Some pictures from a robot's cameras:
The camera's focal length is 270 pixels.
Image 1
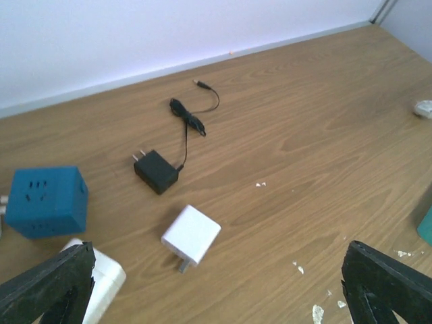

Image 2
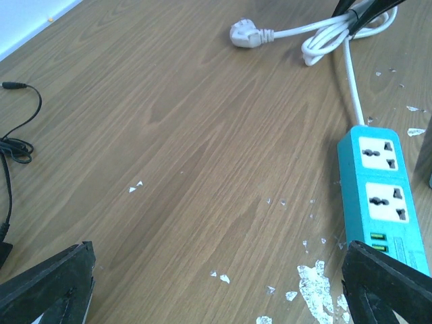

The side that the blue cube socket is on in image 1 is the left.
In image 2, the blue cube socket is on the right.
